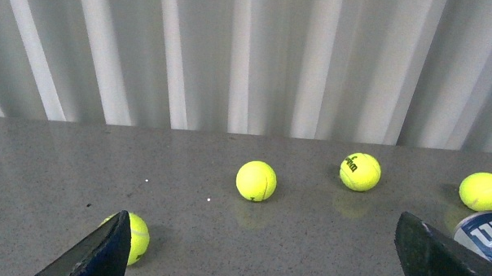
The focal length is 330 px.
Operator: How far does the tennis can at (477, 233) lie from the point of view of this shot?
1) 66 cm
2) 38 cm
Robot: 2
Operator: What planar nudge makes the fingers point straight at the tennis can at (477, 233)?
1) 28 cm to the left, 20 cm up
2) 28 cm to the right, 20 cm down
3) 28 cm to the left, 20 cm down
4) 28 cm to the right, 20 cm up
Robot: 2
